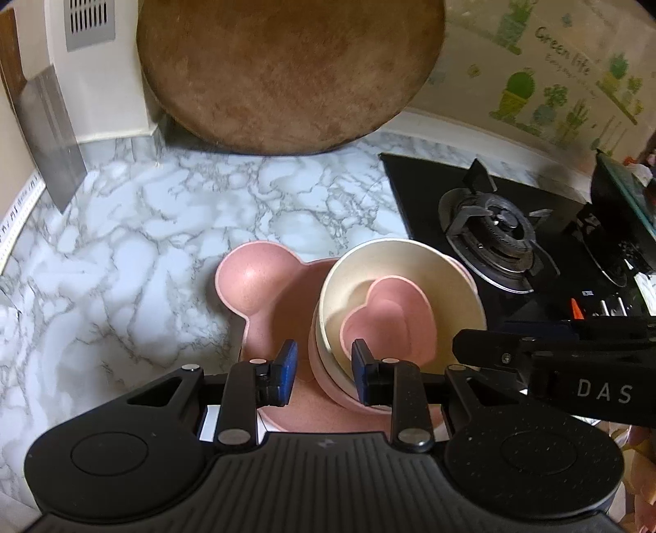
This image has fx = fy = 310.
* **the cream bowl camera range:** 0.207 m.
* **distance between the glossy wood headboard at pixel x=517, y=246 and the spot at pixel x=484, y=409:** Not visible.
